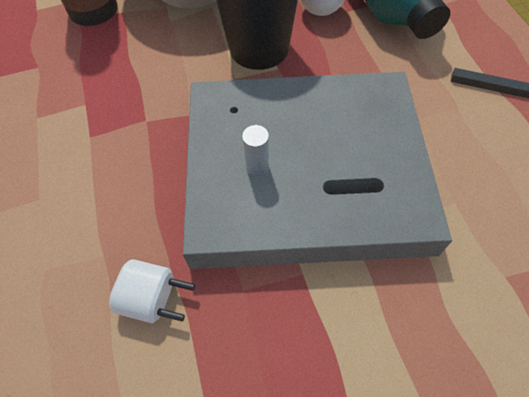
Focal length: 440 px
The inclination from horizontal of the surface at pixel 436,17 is 90°.
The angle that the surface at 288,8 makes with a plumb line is 7°.
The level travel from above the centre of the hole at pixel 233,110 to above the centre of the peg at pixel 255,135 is 2.0 inches.
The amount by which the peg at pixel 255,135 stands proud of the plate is 1.3 inches.
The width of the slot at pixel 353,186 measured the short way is 0.4 inches.
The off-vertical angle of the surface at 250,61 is 7°.
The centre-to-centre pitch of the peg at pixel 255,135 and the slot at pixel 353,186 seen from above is 2.5 inches.
